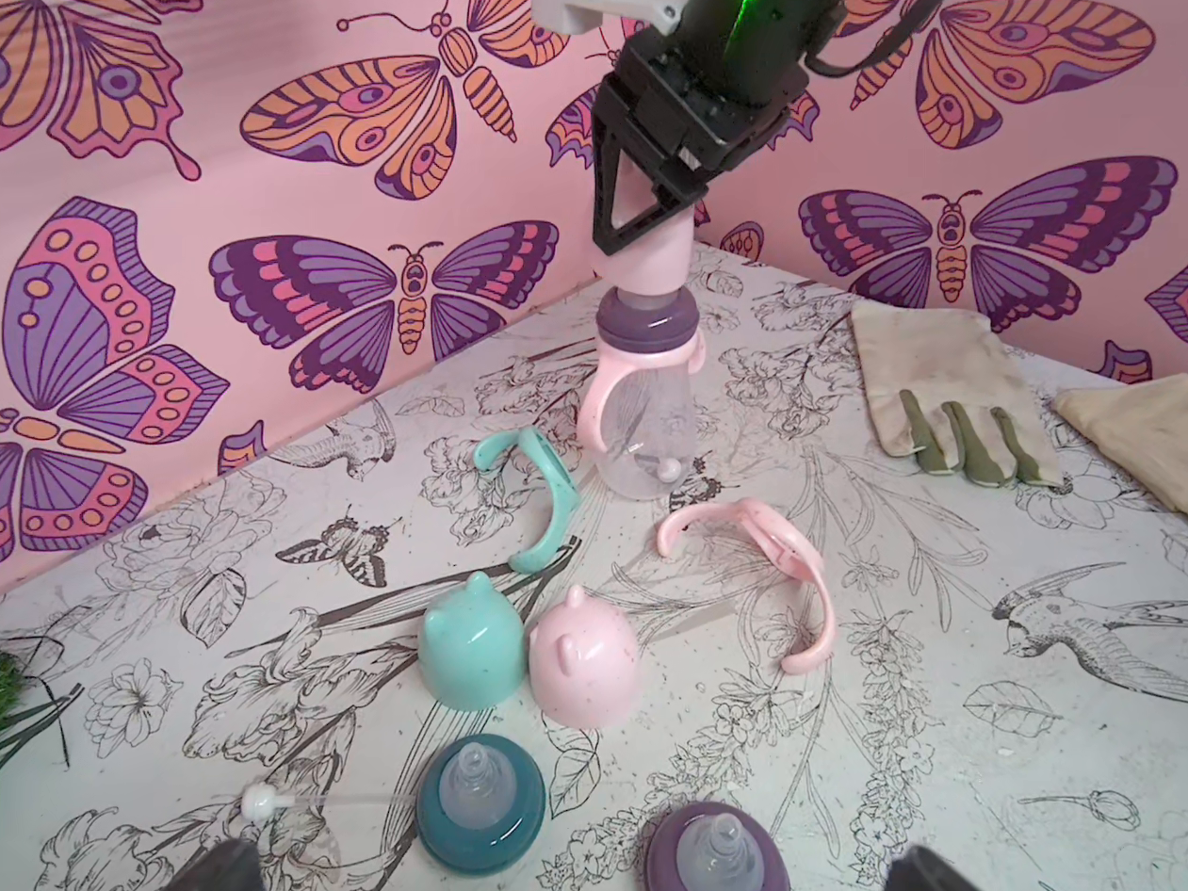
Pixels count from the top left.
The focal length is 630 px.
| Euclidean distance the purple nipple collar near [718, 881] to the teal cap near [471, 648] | 0.168 metres |
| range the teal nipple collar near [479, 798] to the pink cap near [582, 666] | 0.082 metres |
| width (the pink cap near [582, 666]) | 0.063 metres |
